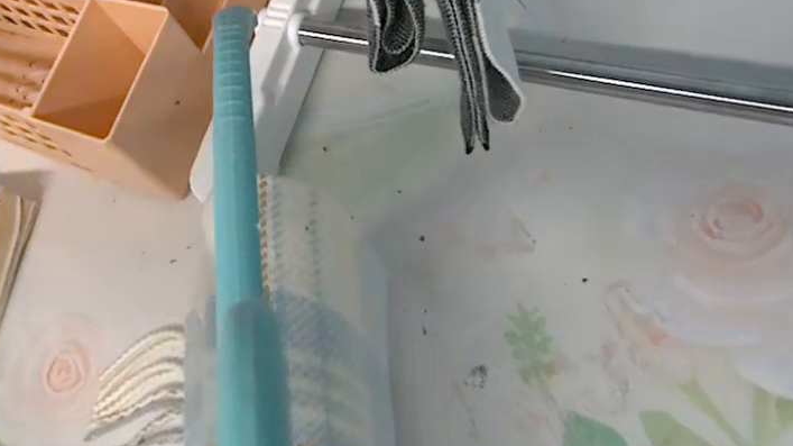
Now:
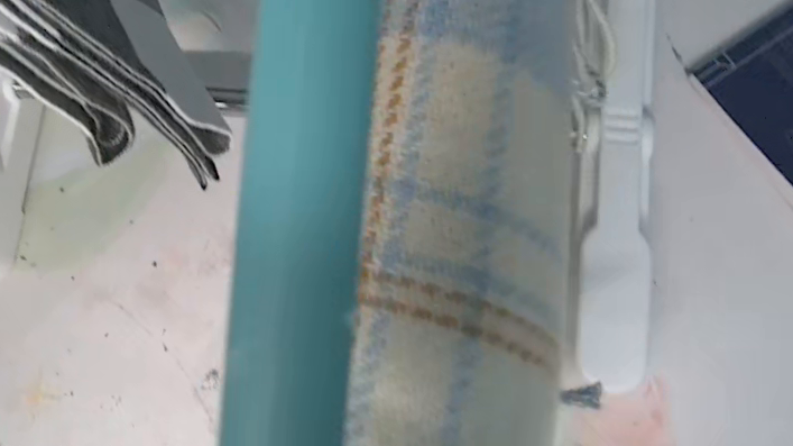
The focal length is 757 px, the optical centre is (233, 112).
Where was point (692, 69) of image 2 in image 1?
out of view
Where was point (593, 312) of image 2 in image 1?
out of view
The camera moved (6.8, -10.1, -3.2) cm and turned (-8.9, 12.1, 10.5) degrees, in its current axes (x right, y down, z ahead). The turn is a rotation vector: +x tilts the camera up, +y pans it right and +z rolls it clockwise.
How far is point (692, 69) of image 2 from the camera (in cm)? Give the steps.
Match in image 1: out of view, so can't triangulate
Depth ~ 41.1 cm
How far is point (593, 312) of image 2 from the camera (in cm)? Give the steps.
Match in image 1: out of view, so can't triangulate
Depth ~ 36.0 cm
